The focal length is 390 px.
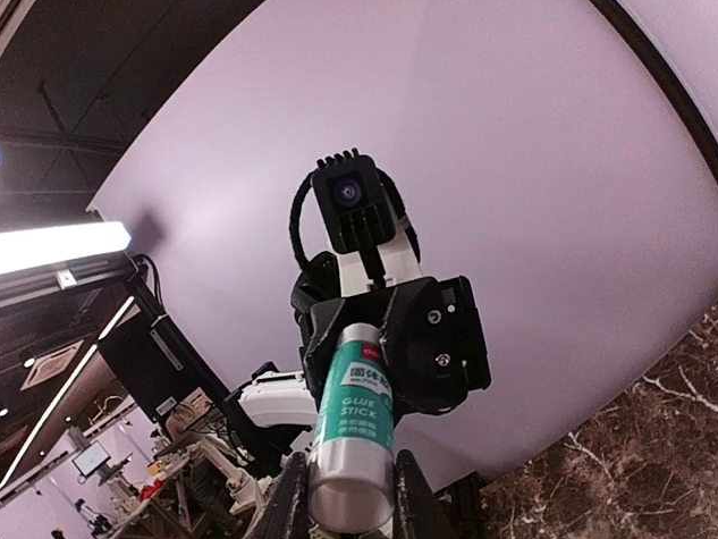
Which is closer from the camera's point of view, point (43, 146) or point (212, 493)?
point (43, 146)

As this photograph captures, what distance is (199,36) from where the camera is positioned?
8.523ft

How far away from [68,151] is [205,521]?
11.036 ft

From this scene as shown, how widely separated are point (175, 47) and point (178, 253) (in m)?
2.81

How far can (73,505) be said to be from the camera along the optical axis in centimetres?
213.4

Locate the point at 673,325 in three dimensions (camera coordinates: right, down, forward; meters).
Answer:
(0.572, 0.100, 0.544)

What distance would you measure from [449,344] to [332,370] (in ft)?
0.26

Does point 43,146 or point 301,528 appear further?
point 43,146

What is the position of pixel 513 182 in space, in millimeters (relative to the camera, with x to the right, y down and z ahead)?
(242, -137, 568)

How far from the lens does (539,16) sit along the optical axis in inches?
20.24

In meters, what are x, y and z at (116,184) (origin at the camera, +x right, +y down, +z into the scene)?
(-0.492, -0.173, 0.671)

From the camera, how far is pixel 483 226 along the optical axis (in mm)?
585

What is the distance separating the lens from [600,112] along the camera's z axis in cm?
52.6

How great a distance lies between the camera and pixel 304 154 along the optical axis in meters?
0.61

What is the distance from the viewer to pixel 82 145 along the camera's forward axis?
2.34m

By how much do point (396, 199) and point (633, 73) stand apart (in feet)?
2.03

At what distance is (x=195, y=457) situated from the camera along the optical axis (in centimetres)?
281.7

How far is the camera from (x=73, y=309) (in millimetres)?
3033

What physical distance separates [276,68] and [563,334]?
2.168 ft

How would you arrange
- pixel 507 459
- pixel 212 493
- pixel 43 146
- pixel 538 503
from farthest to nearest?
pixel 212 493 > pixel 43 146 > pixel 507 459 > pixel 538 503

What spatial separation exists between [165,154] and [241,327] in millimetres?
354

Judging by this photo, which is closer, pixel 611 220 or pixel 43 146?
pixel 611 220

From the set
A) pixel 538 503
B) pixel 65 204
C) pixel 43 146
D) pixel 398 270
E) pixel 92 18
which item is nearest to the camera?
pixel 398 270
